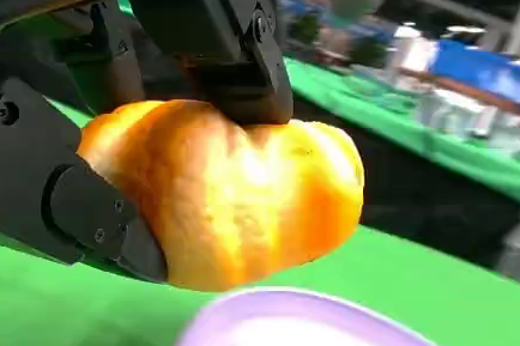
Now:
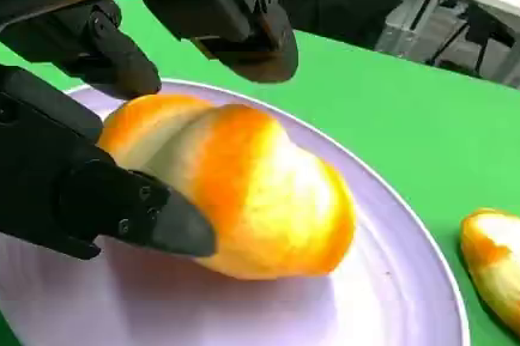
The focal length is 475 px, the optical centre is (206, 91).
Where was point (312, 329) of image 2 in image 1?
out of view
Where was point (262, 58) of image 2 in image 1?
moved
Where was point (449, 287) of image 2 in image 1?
out of view
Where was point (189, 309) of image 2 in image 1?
out of view
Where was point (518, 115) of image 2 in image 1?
out of view
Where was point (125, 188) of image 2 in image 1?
on the gripper
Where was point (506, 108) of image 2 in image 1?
out of view
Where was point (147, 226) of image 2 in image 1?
on the gripper
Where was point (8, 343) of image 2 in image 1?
out of view
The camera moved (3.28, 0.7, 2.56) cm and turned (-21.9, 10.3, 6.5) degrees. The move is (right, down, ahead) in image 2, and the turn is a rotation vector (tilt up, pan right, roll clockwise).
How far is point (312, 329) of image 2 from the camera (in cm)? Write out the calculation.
Same point in image 1: out of view, so can't triangulate
Estimated depth ≈ 17.6 cm
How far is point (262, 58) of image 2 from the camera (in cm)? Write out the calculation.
Same point in image 1: it moved, so can't triangulate
Estimated depth ≈ 15.2 cm
